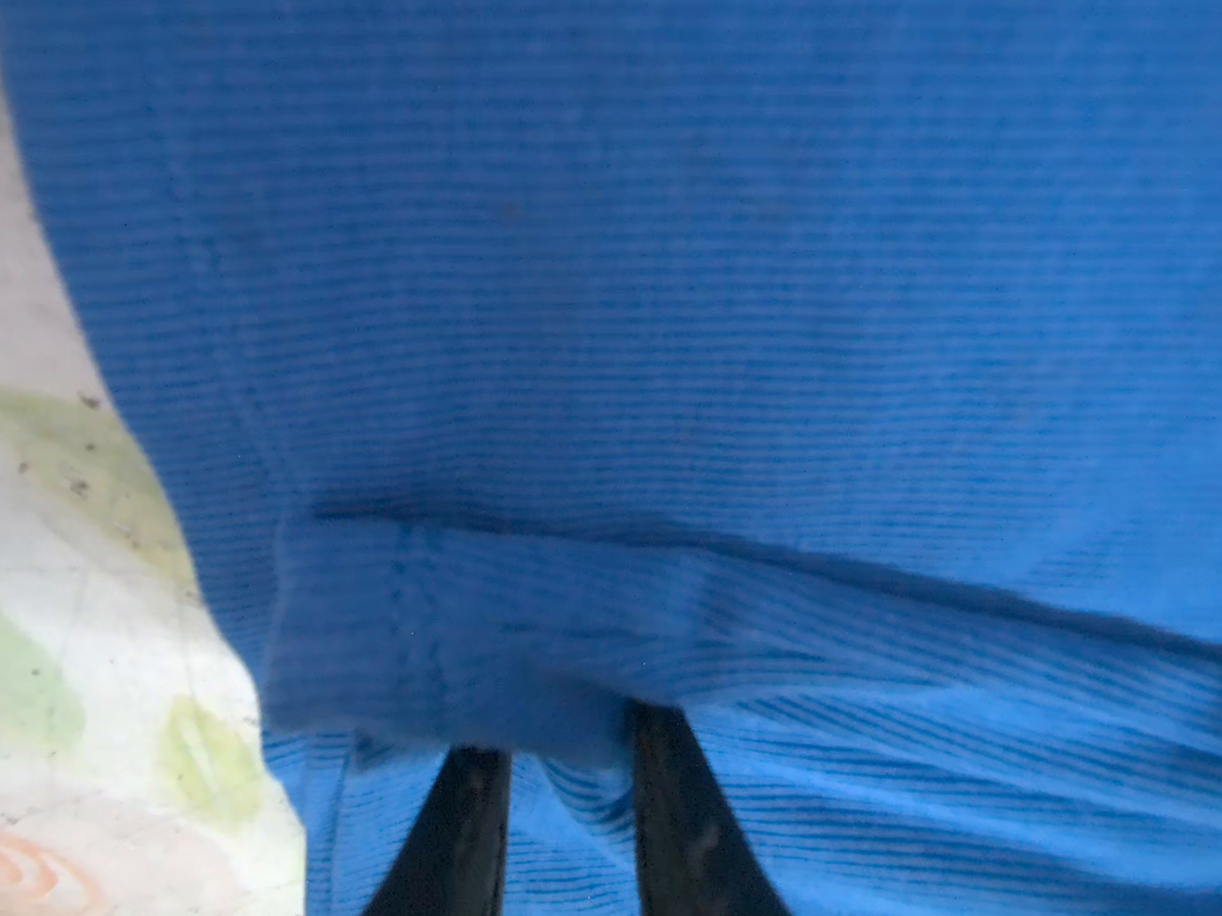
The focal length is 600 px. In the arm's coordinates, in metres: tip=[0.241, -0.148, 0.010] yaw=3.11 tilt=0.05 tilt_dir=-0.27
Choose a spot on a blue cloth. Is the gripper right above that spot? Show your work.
Blue cloth: at (695, 337)
Going straight down, the gripper lands at: (571, 710)
Offset right in the image ≈ 0.014 m
Offset up in the image ≈ 0.061 m
Image right, in the arm's axes = (cos(yaw), sin(yaw)) = (cos(3.11), sin(3.11)) = (-1.000, 0.032)
Image up, in the arm's axes = (-sin(yaw), cos(yaw)) = (-0.032, -1.000)
Move = offset right * image right + offset up * image up = 0.014 * (-1.000, 0.032) + 0.061 * (-0.032, -1.000) = (-0.016, -0.061) m
Target = tip + move = (0.241, -0.148) + (-0.016, -0.061) = (0.225, -0.209) m
Distance to move = sqrt((-0.016)^2 + (-0.061)^2) = 0.063 m
Lined up (within 0.02 m)? 0.063 >= 0.02, so no
